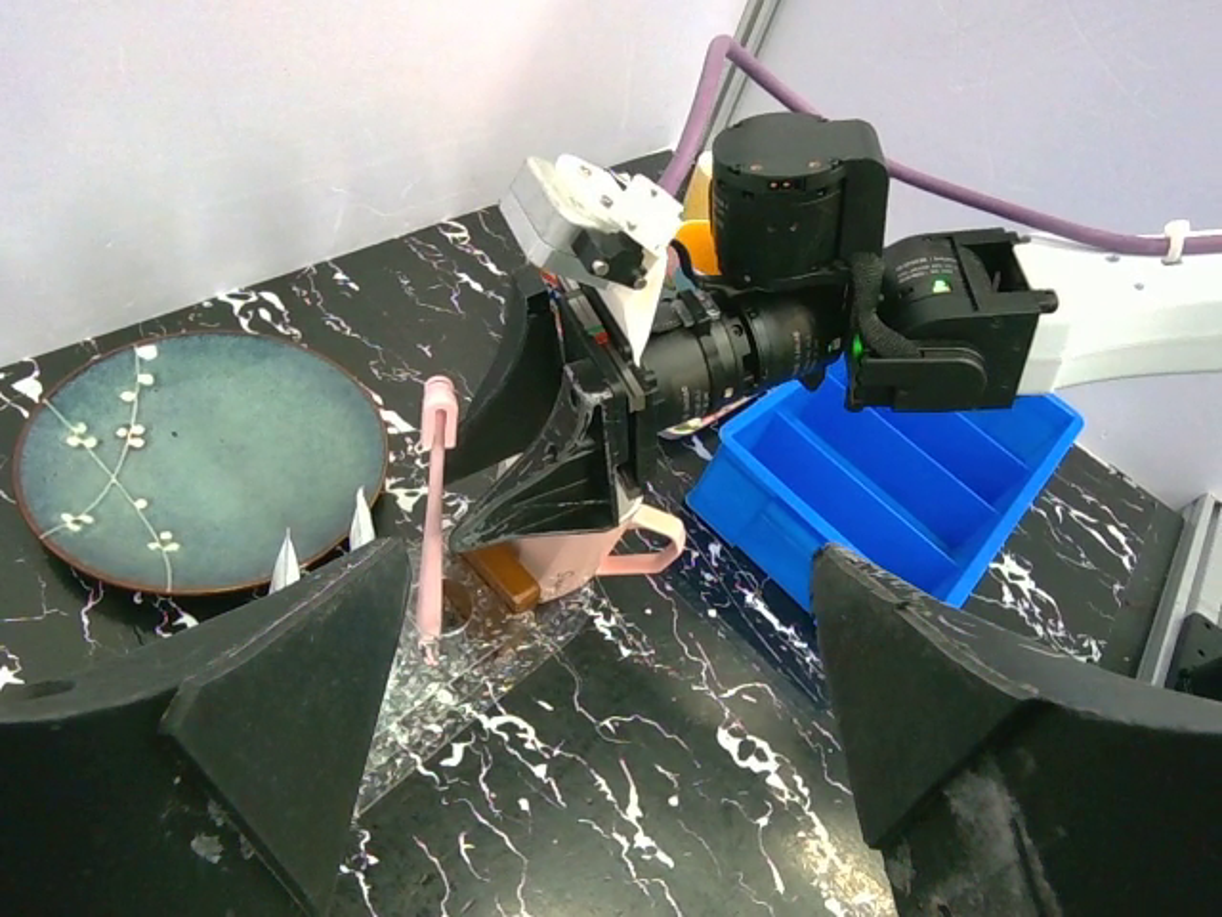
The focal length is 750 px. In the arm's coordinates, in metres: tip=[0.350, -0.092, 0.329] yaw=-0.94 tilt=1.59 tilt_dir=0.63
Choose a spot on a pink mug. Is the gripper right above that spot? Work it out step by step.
Pink mug: at (562, 562)
Where the gripper would land: (445, 899)
Gap right in the picture ≈ 0.036 m
Gap up in the picture ≈ 0.161 m
Picture right, in the arm's axes = (cos(yaw), sin(yaw)) = (cos(-0.94), sin(-0.94)) = (0.590, -0.808)
Picture up, in the arm's axes = (-sin(yaw), cos(yaw)) = (0.808, 0.590)
Move = gap right × picture right + gap up × picture up = 0.036 × (0.590, -0.808) + 0.161 × (0.808, 0.590) = (0.151, 0.066) m
Target = tip + move = (0.350, -0.092) + (0.151, 0.066) = (0.501, -0.026) m
Distance to move = √(0.151² + 0.066²) = 0.165 m
Lined up (within 0.02 m)? 0.165 ≥ 0.02, so no
